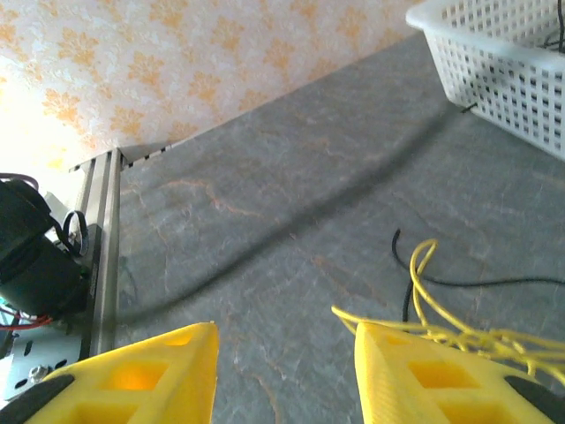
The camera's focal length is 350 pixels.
* **camera-to-spot at (157, 208) distance:** 17 in
* **est. distance the spot at (192, 313) to the spot at (195, 157):** 10 in
* **the spot at (122, 323) distance to camera:** 12 in
